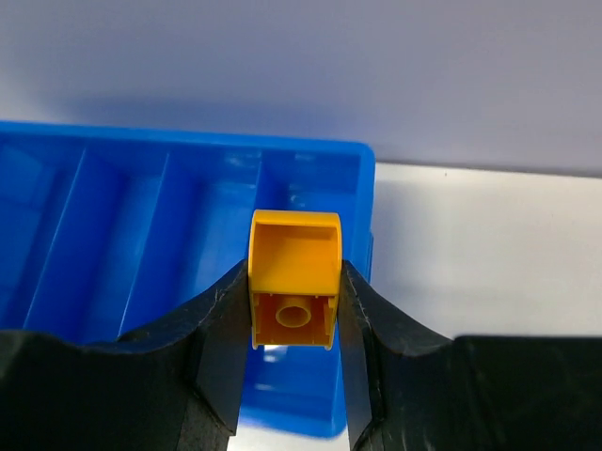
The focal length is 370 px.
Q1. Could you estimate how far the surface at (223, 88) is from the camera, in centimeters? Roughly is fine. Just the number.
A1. 30

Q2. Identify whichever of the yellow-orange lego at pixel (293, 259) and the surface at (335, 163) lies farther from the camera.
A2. surface at (335, 163)

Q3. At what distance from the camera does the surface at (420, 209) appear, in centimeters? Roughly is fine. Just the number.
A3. 34

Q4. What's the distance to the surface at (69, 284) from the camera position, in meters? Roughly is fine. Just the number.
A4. 0.32

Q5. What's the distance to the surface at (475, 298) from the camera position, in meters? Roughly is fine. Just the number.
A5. 0.31

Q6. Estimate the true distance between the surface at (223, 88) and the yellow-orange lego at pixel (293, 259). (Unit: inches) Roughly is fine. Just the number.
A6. 8

